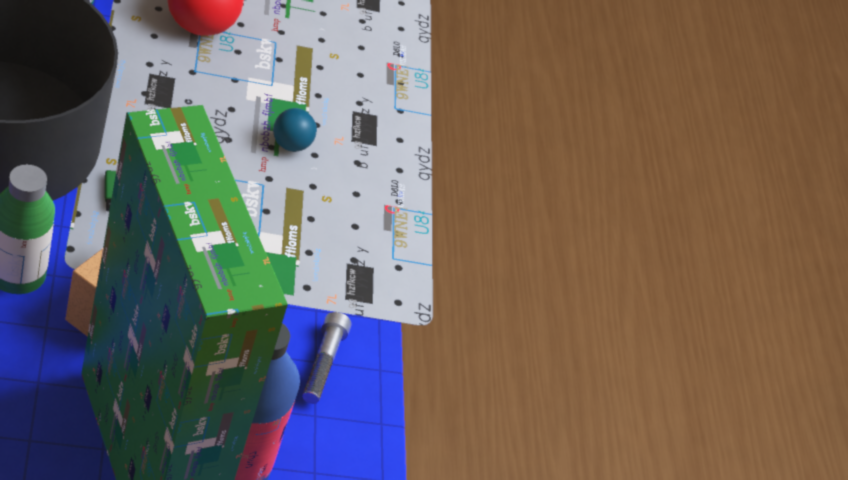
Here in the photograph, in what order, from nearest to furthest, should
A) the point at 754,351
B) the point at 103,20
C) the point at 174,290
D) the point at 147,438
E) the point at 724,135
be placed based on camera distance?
the point at 174,290
the point at 147,438
the point at 103,20
the point at 754,351
the point at 724,135

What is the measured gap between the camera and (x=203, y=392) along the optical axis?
1.156 m

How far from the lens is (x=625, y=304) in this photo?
2.838 m

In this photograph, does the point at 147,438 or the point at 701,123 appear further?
the point at 701,123

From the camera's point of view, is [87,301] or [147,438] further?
[87,301]

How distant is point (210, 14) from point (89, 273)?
0.387m

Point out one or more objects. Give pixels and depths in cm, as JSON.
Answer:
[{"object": "bottle", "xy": [25, 230], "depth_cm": 139.5}, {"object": "box", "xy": [179, 306], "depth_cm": 113.9}]

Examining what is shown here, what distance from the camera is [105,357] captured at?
1.336m

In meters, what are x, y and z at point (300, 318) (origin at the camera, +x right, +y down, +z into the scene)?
(-0.112, 0.071, 1.518)

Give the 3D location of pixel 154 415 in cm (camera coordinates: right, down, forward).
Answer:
(-19.7, 12.9, 123.0)

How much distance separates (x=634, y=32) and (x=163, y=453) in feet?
7.476

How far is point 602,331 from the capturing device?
2.784m

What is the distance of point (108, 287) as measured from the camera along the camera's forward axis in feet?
4.264

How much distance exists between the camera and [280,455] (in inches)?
55.65

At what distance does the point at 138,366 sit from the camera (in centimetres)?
125.1

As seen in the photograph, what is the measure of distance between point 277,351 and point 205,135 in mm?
178

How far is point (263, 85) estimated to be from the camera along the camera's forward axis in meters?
1.708

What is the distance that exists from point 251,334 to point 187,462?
14.8 centimetres
